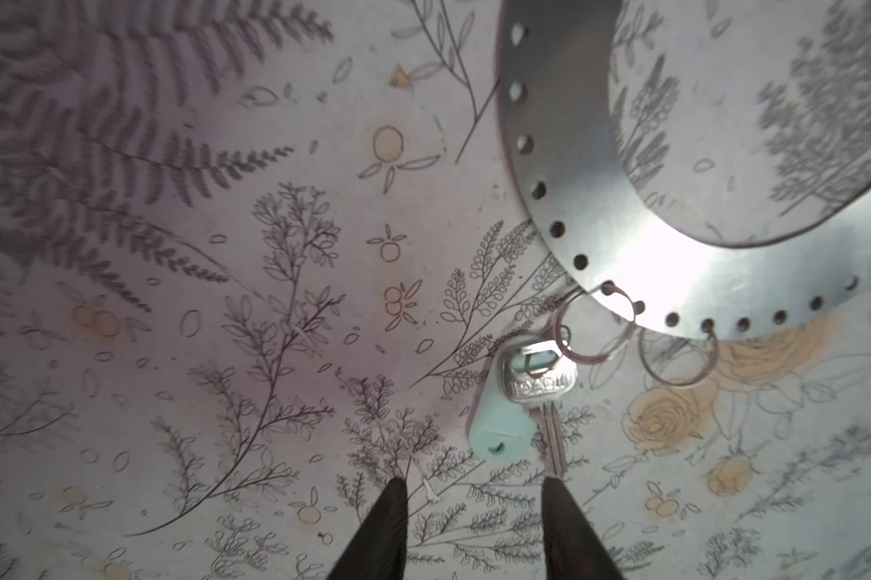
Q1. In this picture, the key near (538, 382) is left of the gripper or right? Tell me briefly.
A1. Right, no doubt.

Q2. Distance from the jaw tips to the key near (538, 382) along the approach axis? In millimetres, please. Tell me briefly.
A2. 33mm more.

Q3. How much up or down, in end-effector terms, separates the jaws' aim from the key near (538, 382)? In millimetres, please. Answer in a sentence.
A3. Moving 8mm up aligns it.

